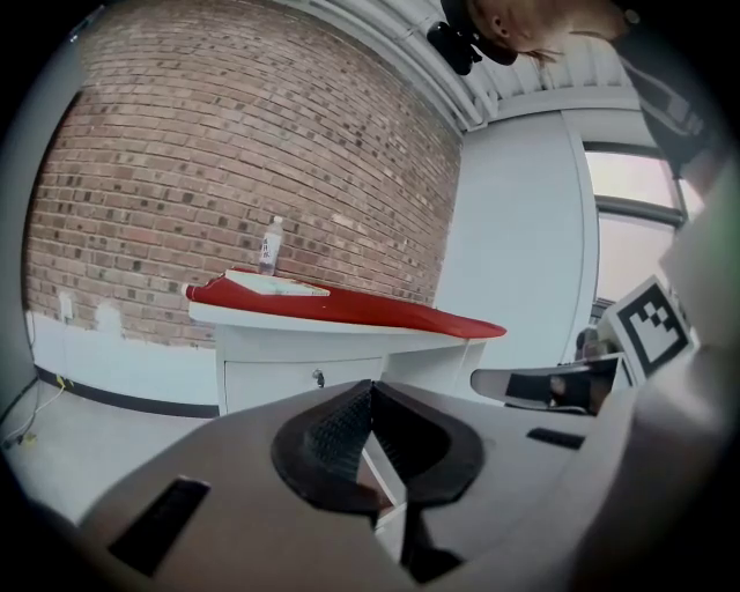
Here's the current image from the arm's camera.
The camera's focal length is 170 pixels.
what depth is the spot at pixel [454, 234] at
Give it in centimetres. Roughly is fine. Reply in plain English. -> By my estimate, the spot at pixel [454, 234] is 139 centimeters from the camera.
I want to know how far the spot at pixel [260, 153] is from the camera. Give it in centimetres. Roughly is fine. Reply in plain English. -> The camera is separated from the spot at pixel [260, 153] by 55 centimeters.
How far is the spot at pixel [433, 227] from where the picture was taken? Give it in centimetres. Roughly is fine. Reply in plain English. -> Looking through the camera, the spot at pixel [433, 227] is about 128 centimeters away.
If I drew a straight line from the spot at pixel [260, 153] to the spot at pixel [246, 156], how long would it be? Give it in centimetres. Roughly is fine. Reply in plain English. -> The Euclidean distance from the spot at pixel [260, 153] to the spot at pixel [246, 156] measures 6 centimeters.
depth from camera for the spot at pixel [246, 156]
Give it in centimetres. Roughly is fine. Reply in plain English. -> The distance from the camera to the spot at pixel [246, 156] is 53 centimeters.
